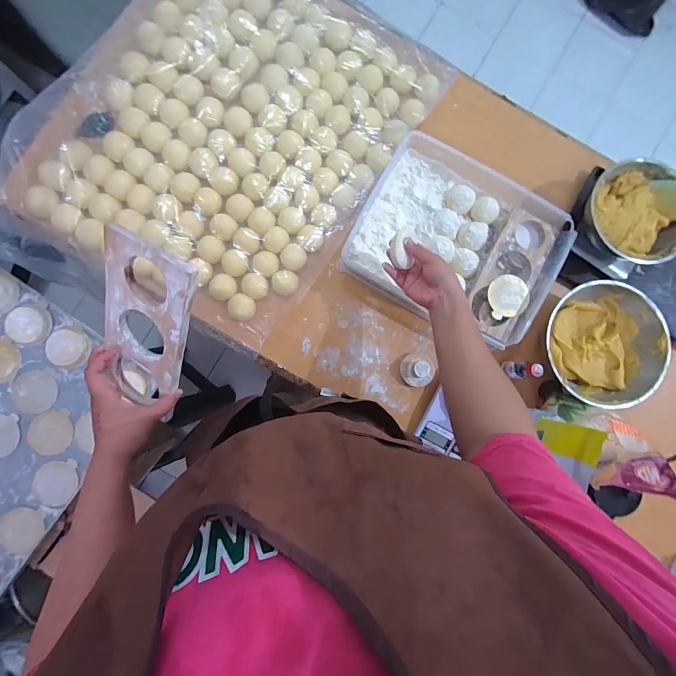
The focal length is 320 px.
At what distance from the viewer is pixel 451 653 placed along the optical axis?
15.6 centimetres

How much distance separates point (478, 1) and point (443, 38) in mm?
302

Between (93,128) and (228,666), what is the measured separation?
81.2cm

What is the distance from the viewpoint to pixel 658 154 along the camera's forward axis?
1.524 m

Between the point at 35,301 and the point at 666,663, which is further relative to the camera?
the point at 35,301

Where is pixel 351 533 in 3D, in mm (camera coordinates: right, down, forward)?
(9, 126, 205)

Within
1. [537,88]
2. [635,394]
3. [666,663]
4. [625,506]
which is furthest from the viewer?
[537,88]

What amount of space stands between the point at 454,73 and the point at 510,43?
1439 millimetres

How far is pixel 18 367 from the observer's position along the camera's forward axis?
0.592 meters

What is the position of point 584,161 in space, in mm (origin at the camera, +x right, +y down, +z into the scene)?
(519, -371, 670)

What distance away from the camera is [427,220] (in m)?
0.630

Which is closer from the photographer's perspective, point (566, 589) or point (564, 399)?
point (566, 589)

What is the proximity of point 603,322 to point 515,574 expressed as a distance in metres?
0.630

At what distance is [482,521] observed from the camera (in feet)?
0.666

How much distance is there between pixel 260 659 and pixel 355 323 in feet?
1.653

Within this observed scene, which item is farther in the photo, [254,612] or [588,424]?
[588,424]

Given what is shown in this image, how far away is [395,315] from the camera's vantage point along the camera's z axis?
0.633 m

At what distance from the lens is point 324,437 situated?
0.280m

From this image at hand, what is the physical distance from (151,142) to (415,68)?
21.32 inches

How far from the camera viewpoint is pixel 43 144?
2.000 ft

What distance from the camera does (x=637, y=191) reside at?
1.961 ft

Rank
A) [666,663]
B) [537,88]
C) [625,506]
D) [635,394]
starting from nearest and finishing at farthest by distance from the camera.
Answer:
1. [666,663]
2. [625,506]
3. [635,394]
4. [537,88]

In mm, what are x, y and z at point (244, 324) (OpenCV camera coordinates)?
(-171, -26, 588)
